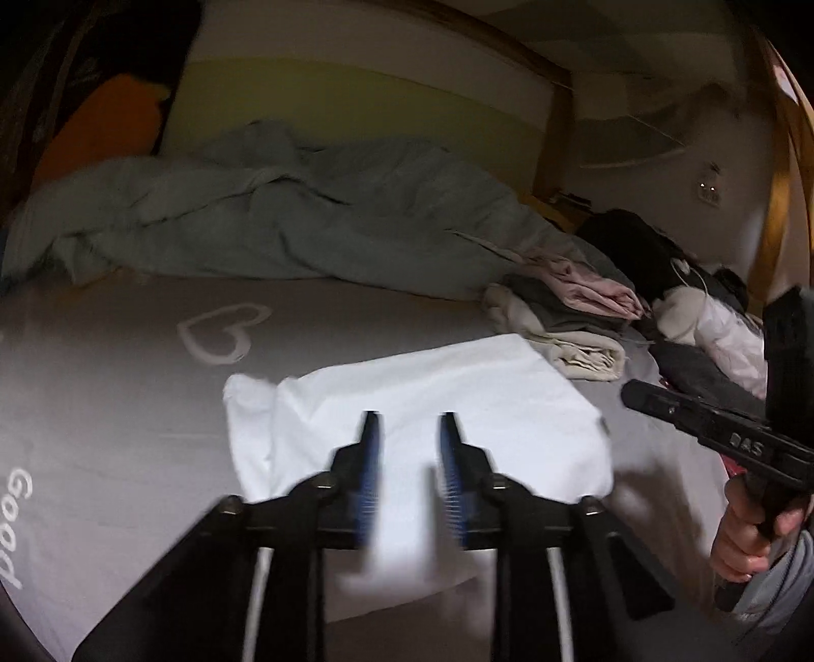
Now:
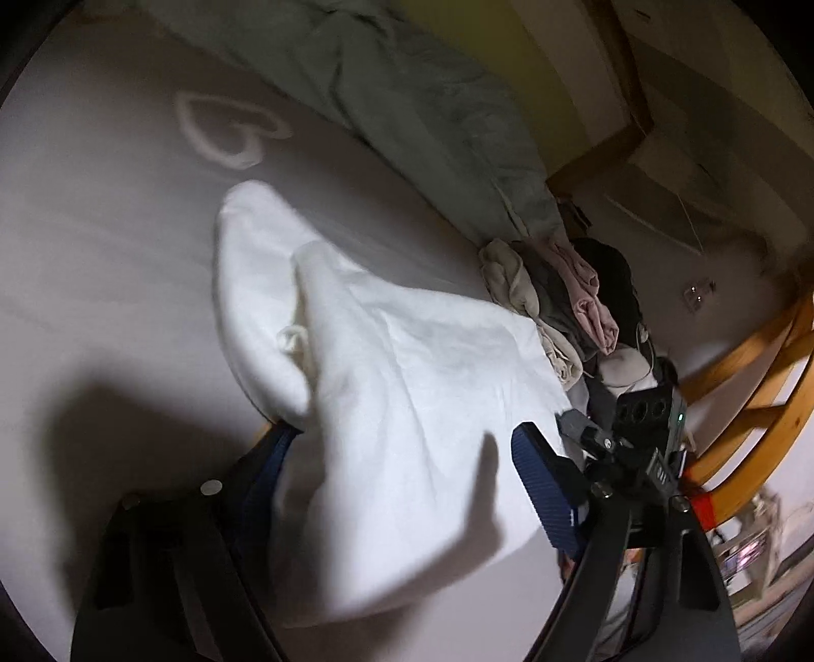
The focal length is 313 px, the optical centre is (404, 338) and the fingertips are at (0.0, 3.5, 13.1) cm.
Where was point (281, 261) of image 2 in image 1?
[263, 413]
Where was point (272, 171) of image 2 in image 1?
[259, 351]
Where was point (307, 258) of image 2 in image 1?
[274, 405]
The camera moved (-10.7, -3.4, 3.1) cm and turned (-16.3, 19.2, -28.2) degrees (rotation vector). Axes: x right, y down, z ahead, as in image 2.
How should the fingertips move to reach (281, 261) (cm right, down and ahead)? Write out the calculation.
In image 1: (263, 413)
Lens distortion: too large to triangulate
Depth by eye ≈ 11.4 cm
Right of the camera ≈ -4.9 cm
Down from the camera ≈ -3.1 cm
Offset = (right, down, depth) - fingertips = (-4.9, -3.1, 11.4) - (0.0, 3.5, 13.1) = (-4.9, -6.6, -1.7) cm
Between the fingers? no
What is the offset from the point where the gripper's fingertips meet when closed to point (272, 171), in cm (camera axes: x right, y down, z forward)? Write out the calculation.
In image 1: (259, 351)
Lens distortion: large, but it mostly cancels out here
Corrected for the turn = (259, 351) rotated by (16.3, -19.2, 28.2) degrees = (129, 127)
Disparity in x = 129 - 272 = -143 px
Pixels from centre = 129 - 404 = -275 px
Depth = (focal length · move right - pixels from centre · move ahead) / disparity = (313 · (-10.7) - (-275) · 3.1) / (-143) = (-3349.1 - (-852.5)) / (-143) = -2496.6 / (-143) = 17.5 cm
Right of the camera ≈ -8.9 cm
Down from the camera ≈ -11.3 cm
Offset = (right, down, depth) - fingertips = (-8.9, -11.3, 17.5) - (0.0, 3.5, 13.1) = (-8.9, -14.8, 4.4) cm
Between the fingers? no
